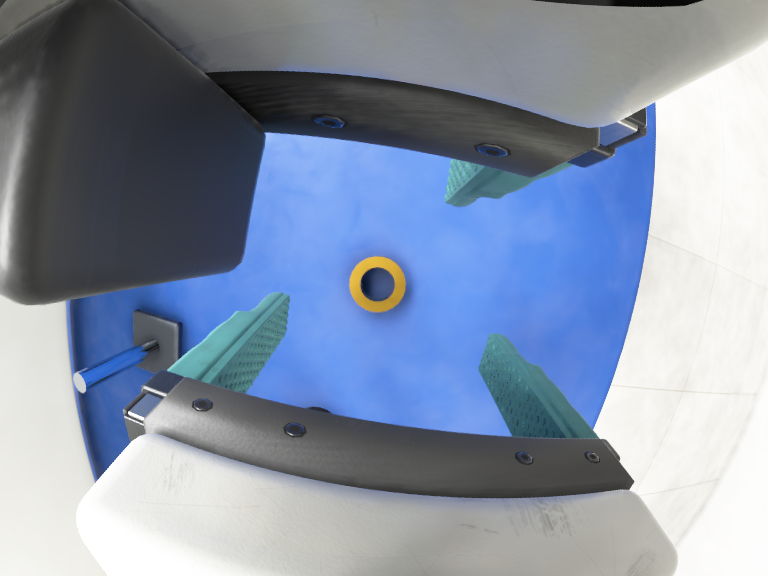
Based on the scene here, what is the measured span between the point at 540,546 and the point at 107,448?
498 millimetres

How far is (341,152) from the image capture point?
255mm

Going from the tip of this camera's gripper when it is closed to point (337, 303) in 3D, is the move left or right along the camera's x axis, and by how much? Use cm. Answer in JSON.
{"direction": "left", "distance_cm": 3.9}

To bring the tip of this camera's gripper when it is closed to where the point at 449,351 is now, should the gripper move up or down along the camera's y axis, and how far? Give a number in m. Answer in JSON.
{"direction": "down", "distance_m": 0.027}

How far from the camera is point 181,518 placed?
1.38 inches

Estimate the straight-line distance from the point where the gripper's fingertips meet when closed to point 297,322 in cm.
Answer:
11.6

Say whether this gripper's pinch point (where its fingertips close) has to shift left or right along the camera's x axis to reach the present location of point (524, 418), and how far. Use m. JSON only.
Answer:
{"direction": "right", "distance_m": 0.054}

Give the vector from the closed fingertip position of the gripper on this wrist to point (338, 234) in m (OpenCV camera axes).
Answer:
(-0.038, -0.067, 0.080)

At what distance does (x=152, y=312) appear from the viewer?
10.95 inches

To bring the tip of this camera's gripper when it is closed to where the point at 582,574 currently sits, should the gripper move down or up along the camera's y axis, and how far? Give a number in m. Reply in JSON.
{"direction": "down", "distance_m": 0.020}

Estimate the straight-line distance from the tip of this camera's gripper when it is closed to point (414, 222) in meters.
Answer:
0.110

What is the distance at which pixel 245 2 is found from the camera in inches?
0.58

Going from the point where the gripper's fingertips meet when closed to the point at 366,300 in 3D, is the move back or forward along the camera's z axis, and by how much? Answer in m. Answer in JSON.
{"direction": "forward", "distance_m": 0.072}

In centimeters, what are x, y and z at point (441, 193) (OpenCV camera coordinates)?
(4.5, -7.4, 25.7)

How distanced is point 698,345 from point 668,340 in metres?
0.239

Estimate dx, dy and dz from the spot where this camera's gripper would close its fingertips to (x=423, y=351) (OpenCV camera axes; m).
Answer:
(0.030, 0.026, 0.090)

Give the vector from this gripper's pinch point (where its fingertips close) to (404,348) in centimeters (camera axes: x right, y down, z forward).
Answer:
(1.4, 2.4, 9.0)

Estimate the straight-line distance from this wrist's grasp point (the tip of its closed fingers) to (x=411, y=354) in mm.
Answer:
98

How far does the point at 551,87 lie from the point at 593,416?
355 millimetres

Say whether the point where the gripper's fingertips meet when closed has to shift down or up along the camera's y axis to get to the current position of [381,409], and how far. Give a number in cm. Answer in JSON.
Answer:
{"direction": "down", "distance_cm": 7.9}
